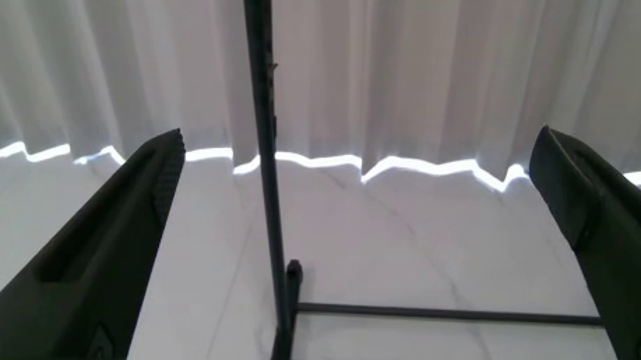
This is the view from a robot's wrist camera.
Question: farther from camera: point (394,218) or point (573,207)?
[A] point (573,207)
[B] point (394,218)
Answer: [B] point (394,218)

Question: depth of point (638,295)
[A] 262 mm
[B] 80 mm
[C] 145 mm
[D] 44 mm
Answer: [C] 145 mm

Question: Can you tell how much farther the camera is from point (395,258) than from point (453,331)?
[A] 400 mm
[B] 89 mm
[C] 42 mm
[D] 189 mm
Answer: [D] 189 mm

